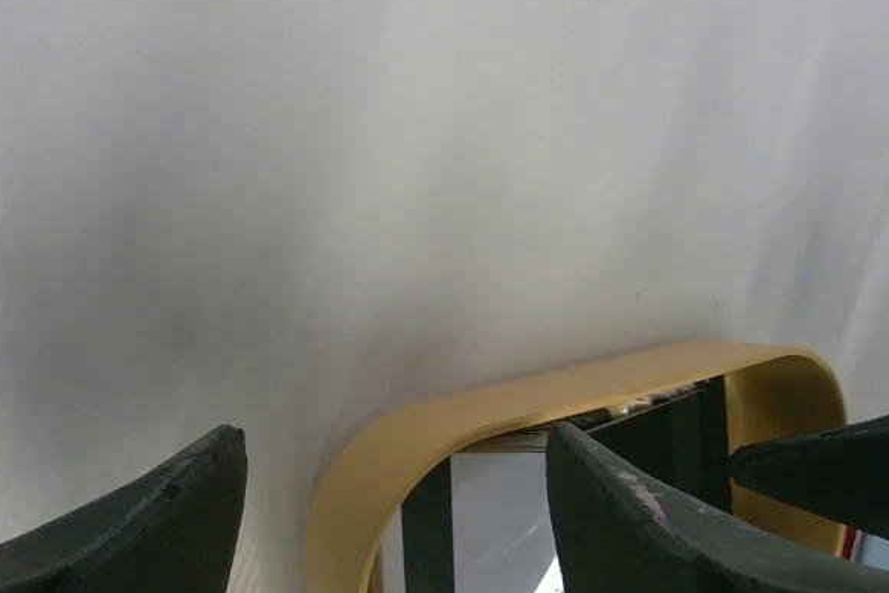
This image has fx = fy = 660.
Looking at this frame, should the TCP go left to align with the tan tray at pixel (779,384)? No
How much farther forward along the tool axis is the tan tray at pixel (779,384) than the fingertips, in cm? 6.1 cm
